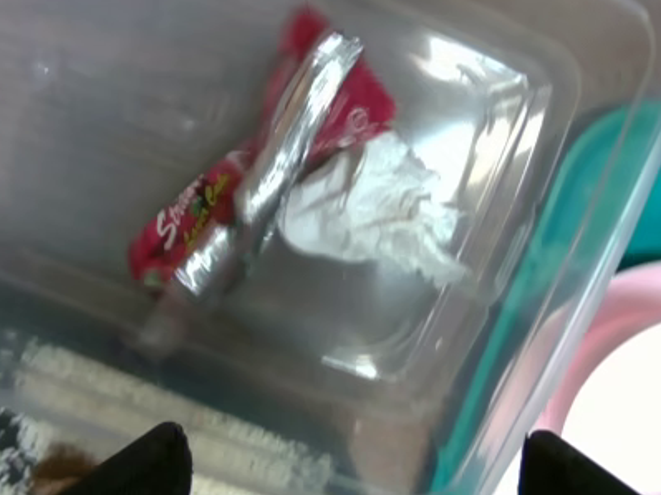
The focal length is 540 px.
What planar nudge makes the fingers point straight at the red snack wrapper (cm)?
right by 0.2; up by 3.4

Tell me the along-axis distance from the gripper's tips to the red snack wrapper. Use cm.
14.3

